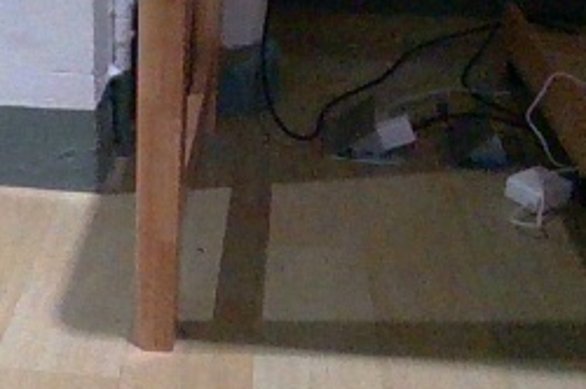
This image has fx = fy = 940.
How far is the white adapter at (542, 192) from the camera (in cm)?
108.9
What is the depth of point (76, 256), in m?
1.013
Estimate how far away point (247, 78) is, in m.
1.277
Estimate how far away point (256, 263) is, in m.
1.011
